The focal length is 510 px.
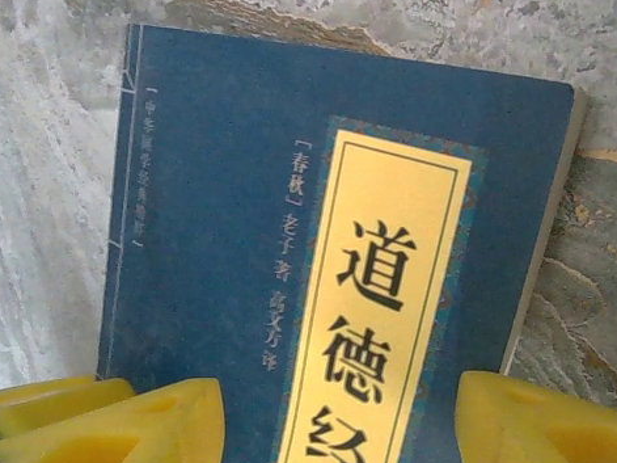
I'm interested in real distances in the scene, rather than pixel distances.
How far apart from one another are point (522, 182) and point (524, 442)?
41 millimetres

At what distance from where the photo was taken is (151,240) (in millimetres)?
156

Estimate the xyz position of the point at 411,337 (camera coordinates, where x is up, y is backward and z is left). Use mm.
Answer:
(-21, -100, -20)

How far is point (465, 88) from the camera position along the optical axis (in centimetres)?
8.8

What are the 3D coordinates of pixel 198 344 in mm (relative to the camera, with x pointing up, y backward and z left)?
(-31, -144, 30)

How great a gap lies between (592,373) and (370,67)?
7.0 cm

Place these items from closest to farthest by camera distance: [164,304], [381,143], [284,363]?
[381,143], [284,363], [164,304]

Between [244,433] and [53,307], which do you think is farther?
[53,307]

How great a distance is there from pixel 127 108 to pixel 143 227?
0.121 feet

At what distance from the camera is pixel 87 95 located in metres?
0.196

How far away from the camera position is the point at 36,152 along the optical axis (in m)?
0.229

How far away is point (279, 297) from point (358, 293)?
2.3cm

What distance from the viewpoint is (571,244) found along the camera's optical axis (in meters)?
0.089

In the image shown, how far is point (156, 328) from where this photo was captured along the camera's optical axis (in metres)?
0.158

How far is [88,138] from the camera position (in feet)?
0.648

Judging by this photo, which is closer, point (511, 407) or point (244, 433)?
point (511, 407)

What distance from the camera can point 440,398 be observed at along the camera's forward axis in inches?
3.83

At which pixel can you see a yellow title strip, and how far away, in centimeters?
[367,337], 10.6 centimeters
